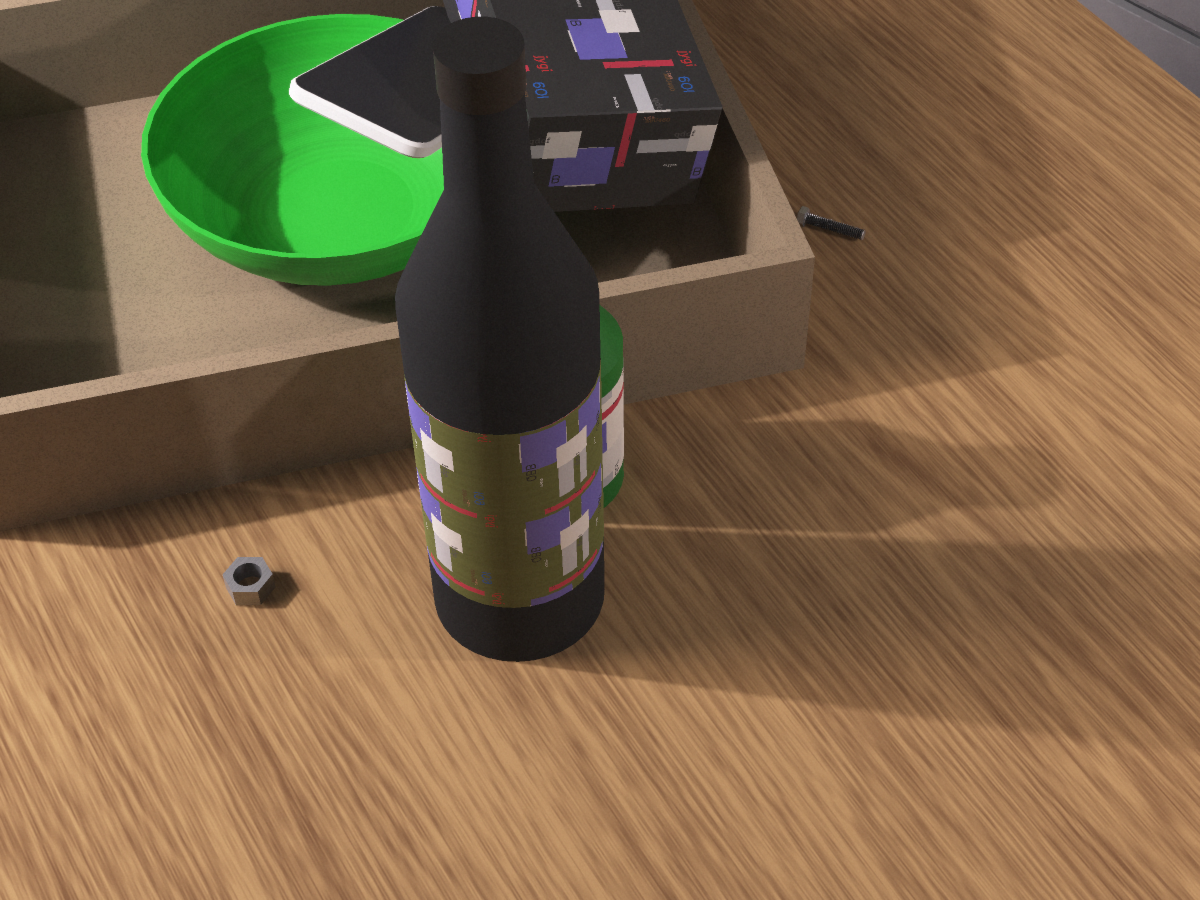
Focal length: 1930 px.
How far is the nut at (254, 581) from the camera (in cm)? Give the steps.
Physical size ~ 2.2 cm
Opposite edges: (224, 581), (273, 581)
Apparent size = 273 - 224 = 49 px
Depth = focal length * physical size / apparent size = 1930 * 2.2 / 49 = 86.7 cm
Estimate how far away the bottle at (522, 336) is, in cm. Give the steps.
Physical size ~ 7.3 cm
Opposite edges: (401, 348), (599, 329)
Apparent size = sqrt((599 - 401)**2 + (348 - 329)**2) = 199 px
Depth = focal length * physical size / apparent size = 1930 * 7.3 / 199 = 70.8 cm
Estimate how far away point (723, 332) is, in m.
0.911
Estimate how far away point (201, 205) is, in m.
0.993
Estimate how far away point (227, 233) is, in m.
0.990
